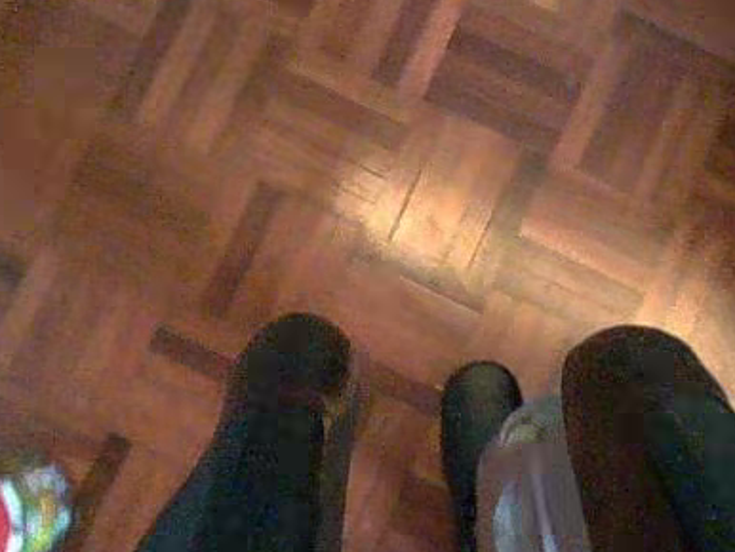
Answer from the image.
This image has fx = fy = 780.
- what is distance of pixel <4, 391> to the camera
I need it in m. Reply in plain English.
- 0.649 m, roughly.
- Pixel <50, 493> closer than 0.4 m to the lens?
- No
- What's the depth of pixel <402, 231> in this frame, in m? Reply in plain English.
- That's 0.653 m.
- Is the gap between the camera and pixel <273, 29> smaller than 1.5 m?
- Yes
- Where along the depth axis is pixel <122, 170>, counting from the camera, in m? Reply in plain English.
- Depth: 0.669 m.
